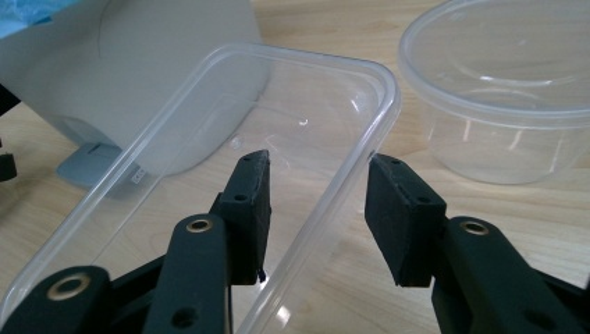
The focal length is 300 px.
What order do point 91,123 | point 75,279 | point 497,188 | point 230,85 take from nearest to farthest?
point 75,279
point 497,188
point 91,123
point 230,85

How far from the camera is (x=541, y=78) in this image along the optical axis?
0.217 m

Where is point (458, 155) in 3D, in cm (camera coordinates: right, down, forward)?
(10.5, -0.8, 19.3)

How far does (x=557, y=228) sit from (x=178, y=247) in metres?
0.180

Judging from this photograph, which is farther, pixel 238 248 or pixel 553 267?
pixel 553 267

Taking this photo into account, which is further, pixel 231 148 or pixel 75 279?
pixel 231 148

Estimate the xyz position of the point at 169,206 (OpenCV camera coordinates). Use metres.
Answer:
(-0.093, 0.029, 0.223)

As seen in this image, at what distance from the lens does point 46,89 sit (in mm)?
180

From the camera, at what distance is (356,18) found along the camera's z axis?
35.0 centimetres

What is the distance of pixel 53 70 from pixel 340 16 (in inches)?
11.98

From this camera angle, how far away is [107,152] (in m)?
0.245

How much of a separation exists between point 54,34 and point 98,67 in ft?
0.081

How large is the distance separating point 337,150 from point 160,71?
0.132 meters

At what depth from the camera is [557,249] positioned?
145 mm

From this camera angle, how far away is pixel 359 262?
0.541 feet

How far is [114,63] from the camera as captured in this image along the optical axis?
6.91 inches

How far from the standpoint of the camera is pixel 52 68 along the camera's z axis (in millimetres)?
165
